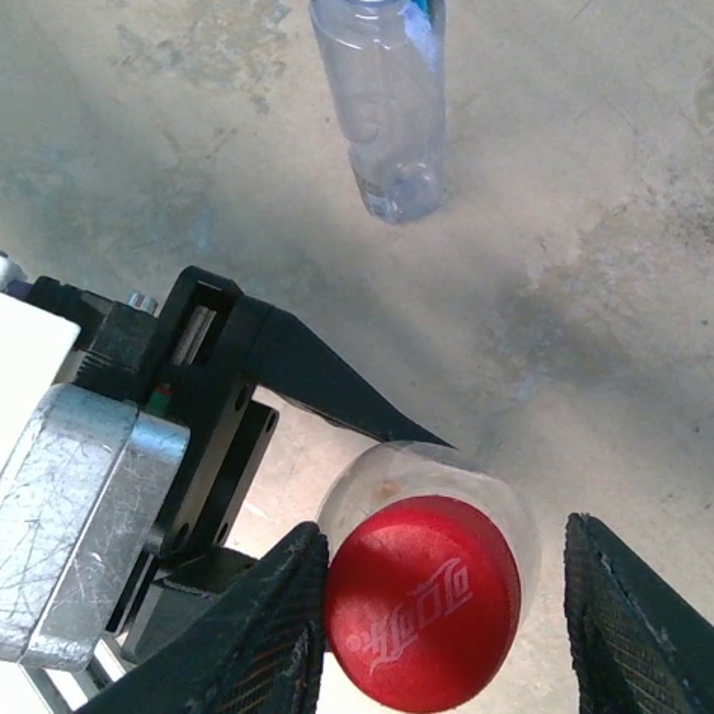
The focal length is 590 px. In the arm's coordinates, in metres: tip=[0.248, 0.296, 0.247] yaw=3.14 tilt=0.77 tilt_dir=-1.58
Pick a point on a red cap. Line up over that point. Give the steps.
Red cap: pixel (423, 606)
Going straight down, the gripper lands at: (448, 549)
Offset right in the image ≈ -0.003 m
Offset up in the image ≈ -0.007 m
Image right, in the arm's axes = (cos(yaw), sin(yaw)) = (cos(3.14), sin(3.14)) = (-1.000, 0.002)
Image up, in the arm's axes = (-sin(yaw), cos(yaw)) = (-0.002, -1.000)
Move = offset right · image right + offset up · image up = -0.003 · (-1.000, 0.002) + (-0.007) · (-0.002, -1.000) = (0.003, 0.007) m
Goal = tip + move = (0.248, 0.296) + (0.003, 0.007) = (0.251, 0.303) m
Length of the move = √(0.003² + 0.007²) = 0.008 m
Lined up already (within 0.02 m)? 0.008 < 0.02, so yes
